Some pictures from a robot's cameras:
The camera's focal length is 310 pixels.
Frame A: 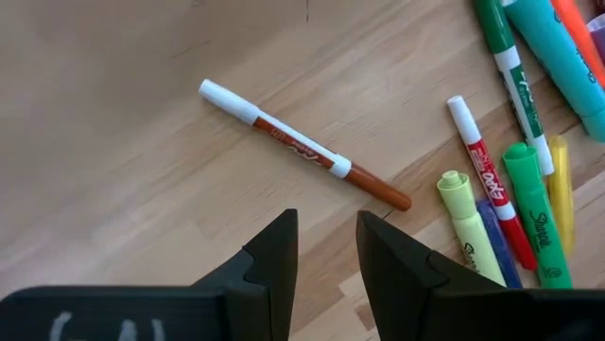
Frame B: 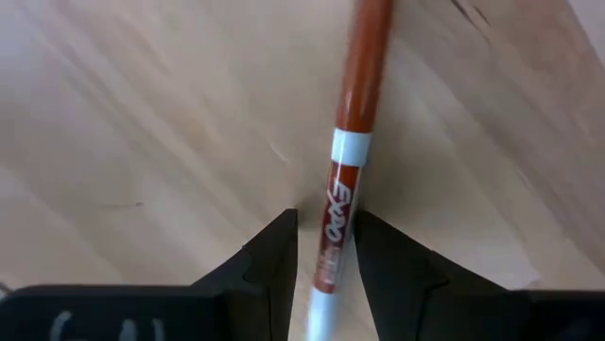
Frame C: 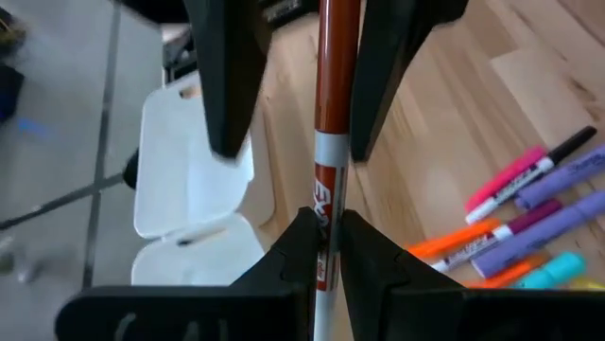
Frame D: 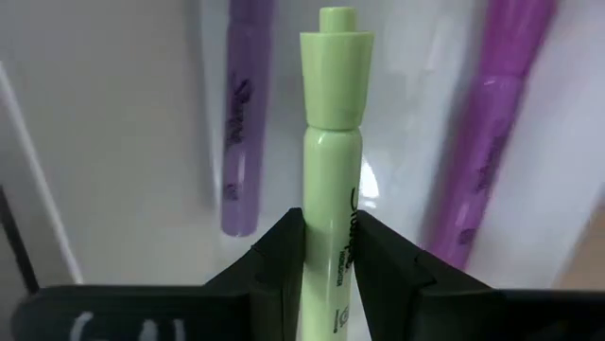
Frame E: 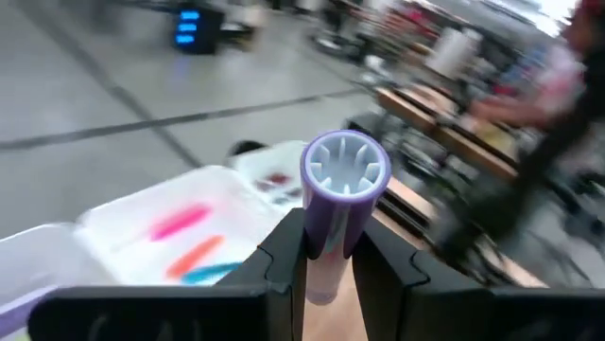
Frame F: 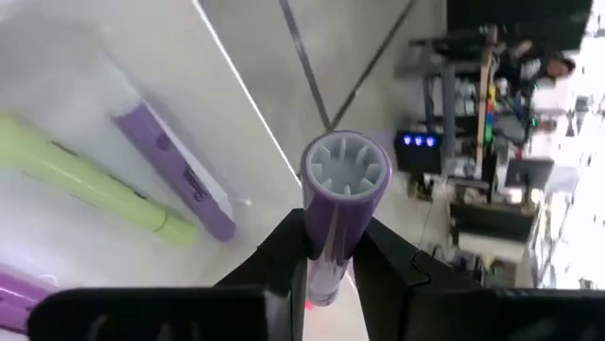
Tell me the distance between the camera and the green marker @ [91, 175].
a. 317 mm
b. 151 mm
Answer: b.
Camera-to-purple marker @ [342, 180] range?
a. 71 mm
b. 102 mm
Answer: a.
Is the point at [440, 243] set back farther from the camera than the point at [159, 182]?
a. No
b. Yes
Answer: b.
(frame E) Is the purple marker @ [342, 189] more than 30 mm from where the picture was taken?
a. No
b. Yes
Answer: b.
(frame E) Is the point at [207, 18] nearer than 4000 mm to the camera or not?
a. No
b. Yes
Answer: b.
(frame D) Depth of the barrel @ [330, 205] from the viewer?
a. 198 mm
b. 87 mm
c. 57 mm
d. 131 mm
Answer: b.
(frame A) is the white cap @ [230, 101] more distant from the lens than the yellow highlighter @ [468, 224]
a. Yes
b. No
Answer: b.
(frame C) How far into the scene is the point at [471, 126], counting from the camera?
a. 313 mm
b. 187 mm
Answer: a.
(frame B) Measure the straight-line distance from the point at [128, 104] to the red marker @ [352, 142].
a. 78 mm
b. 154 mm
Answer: a.
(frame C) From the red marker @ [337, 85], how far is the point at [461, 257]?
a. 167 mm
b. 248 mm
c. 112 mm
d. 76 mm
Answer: b.
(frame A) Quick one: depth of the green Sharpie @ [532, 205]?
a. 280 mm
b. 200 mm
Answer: b.
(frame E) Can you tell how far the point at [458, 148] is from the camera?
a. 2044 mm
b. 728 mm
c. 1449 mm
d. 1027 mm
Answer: c.
